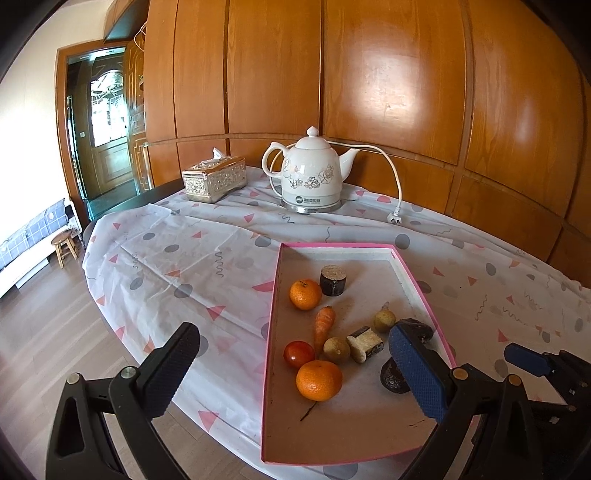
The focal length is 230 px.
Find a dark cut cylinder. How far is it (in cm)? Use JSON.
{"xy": [333, 277], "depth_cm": 29.0}
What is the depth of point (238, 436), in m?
0.166
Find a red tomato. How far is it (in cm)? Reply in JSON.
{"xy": [298, 352], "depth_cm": 20.5}
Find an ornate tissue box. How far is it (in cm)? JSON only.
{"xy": [218, 175], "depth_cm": 57.6}
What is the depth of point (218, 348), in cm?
23.2
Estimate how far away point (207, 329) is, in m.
0.252
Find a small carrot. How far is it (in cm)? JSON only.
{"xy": [325, 317], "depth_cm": 24.6}
